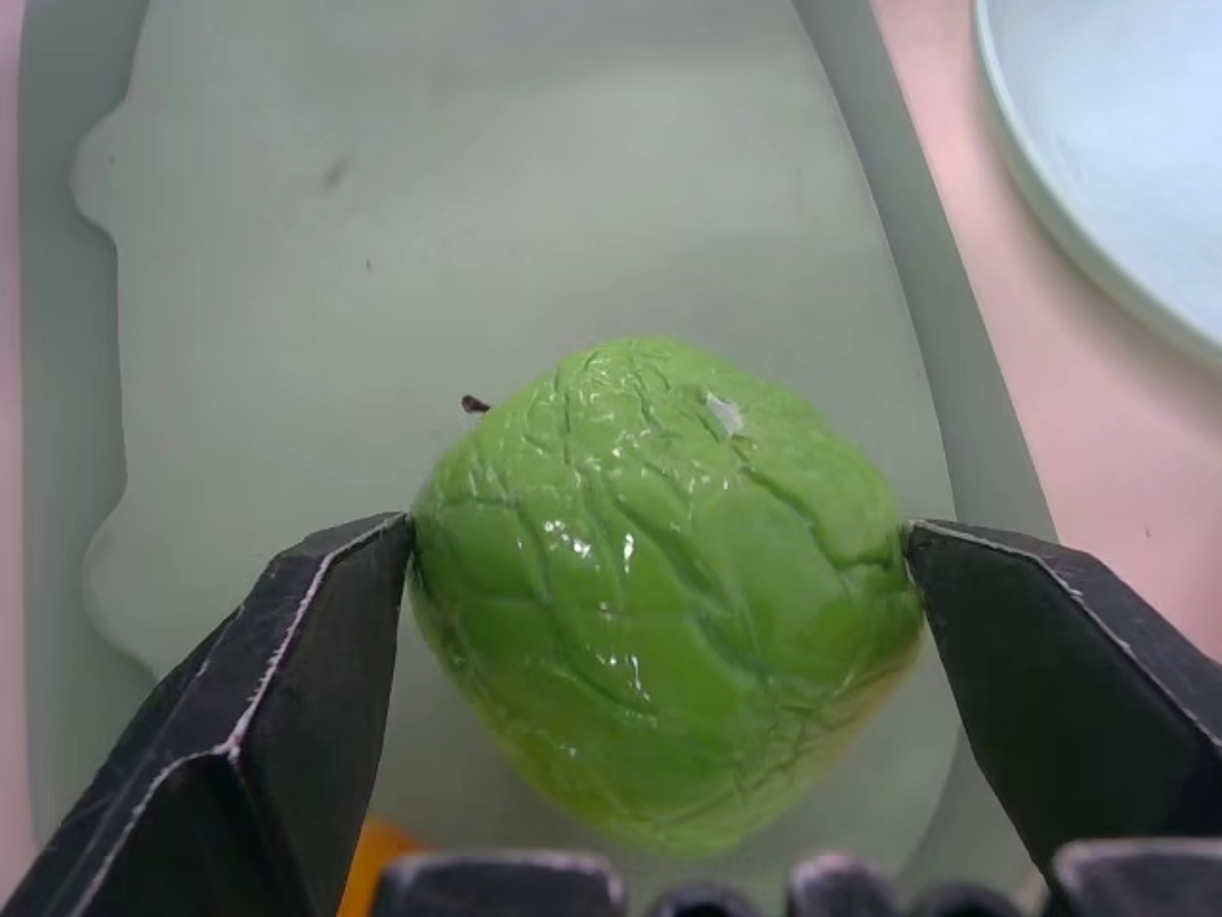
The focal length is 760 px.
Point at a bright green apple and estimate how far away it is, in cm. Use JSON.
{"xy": [659, 583], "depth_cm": 8.1}
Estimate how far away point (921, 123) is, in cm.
17.6
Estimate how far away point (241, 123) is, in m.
0.18
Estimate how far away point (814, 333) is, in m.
0.16
